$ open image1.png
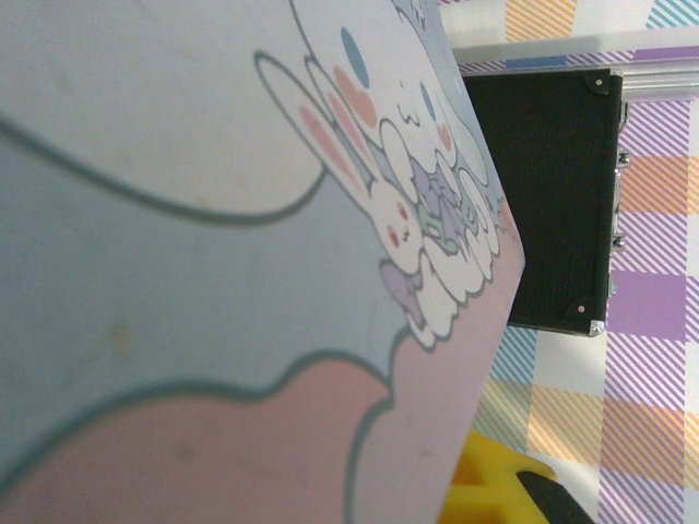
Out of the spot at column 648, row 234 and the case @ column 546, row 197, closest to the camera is the case @ column 546, row 197.
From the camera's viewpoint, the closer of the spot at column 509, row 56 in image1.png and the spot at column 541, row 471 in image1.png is the spot at column 541, row 471 in image1.png.
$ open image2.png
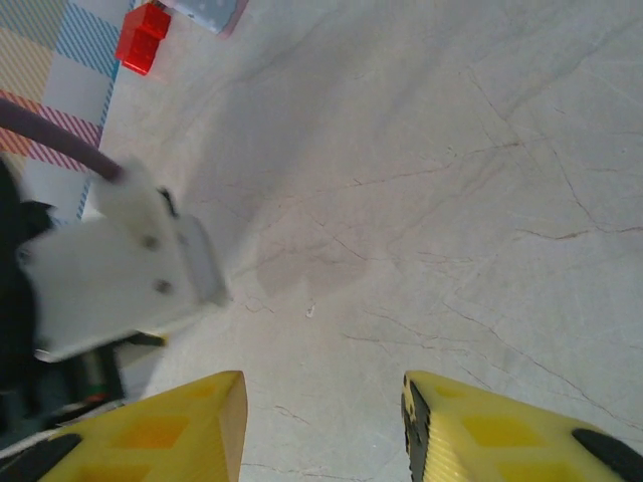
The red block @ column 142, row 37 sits 52 cm from the camera.
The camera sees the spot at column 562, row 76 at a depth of 19 cm.
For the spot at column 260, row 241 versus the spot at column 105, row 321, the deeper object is the spot at column 260, row 241.
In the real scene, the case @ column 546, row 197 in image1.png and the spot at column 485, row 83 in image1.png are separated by 16 cm, point to point.
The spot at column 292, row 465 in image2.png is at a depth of 26 cm.
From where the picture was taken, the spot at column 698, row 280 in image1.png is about 56 cm away.
